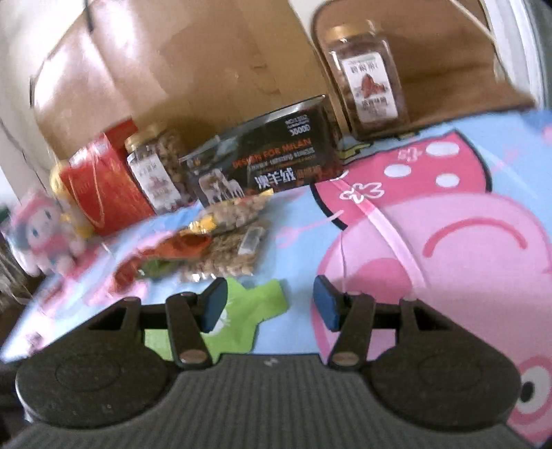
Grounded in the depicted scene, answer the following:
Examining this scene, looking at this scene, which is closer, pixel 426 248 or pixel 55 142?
pixel 426 248

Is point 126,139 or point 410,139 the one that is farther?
point 126,139

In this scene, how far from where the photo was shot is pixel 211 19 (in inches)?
13.85

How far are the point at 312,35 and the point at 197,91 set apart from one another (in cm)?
24.4

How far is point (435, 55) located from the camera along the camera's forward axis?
1.033 feet

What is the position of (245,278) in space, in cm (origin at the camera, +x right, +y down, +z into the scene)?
(-1.9, 4.5, 20.0)

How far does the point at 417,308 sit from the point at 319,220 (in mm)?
149

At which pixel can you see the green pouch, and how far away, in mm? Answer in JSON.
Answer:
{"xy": [255, 306], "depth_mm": 166}

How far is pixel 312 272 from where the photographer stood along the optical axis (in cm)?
17.5

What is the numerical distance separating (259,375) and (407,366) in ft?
0.12

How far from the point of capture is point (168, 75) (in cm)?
42.7

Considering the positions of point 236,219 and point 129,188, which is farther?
point 129,188

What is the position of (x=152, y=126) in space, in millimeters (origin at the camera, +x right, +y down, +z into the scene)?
(-201, -164, 386)

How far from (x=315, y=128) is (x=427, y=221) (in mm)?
149

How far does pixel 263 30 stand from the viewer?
36.1cm

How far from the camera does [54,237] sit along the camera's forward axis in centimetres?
42.4

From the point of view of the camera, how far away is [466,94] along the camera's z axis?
12.26 inches

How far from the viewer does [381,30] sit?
263 millimetres

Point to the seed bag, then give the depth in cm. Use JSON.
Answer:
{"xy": [228, 255], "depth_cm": 21.9}
